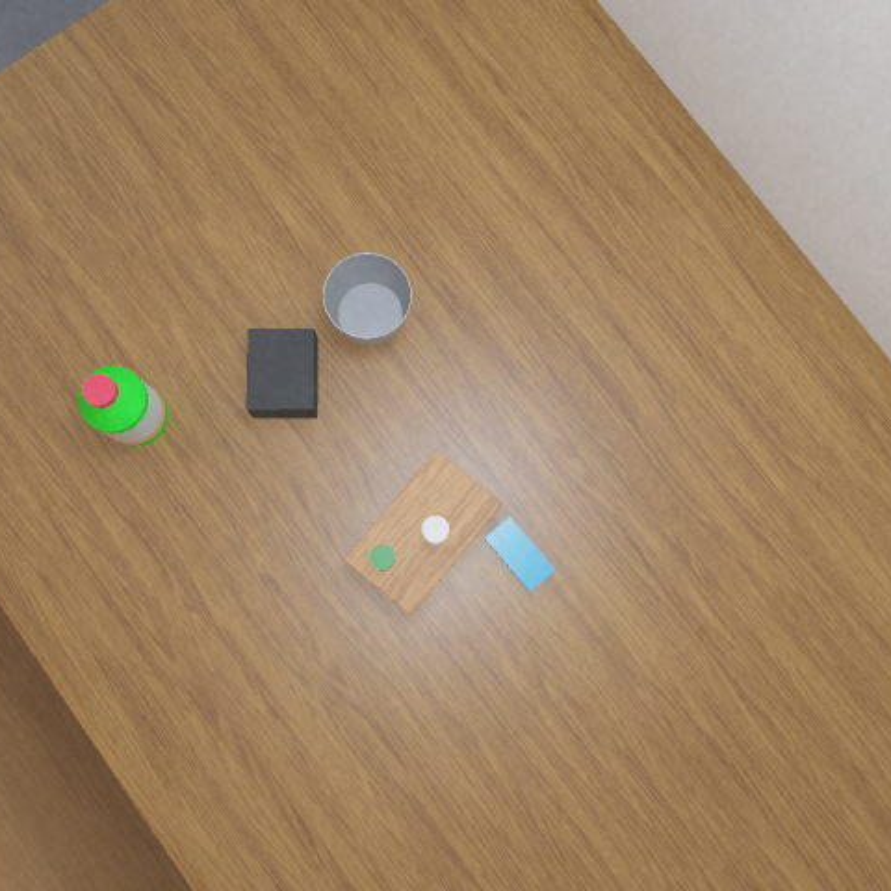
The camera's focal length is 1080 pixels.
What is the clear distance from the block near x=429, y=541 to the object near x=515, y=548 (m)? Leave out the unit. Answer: 0.008
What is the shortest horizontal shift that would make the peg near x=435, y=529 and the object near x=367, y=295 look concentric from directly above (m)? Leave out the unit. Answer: 0.243
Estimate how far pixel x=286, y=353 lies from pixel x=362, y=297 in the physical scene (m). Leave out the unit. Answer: 0.111
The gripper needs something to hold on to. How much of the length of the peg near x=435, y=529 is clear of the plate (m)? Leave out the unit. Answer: 0.028
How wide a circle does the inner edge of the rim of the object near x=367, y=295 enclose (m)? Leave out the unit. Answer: 0.086
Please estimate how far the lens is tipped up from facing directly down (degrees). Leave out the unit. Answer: 9
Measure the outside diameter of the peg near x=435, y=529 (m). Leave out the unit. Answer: 0.026
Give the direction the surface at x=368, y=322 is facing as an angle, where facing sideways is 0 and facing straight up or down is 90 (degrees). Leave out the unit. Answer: 90
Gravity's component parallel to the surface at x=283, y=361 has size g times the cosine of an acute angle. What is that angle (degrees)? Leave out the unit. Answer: 90
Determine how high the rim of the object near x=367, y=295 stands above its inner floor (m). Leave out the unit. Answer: 0.068
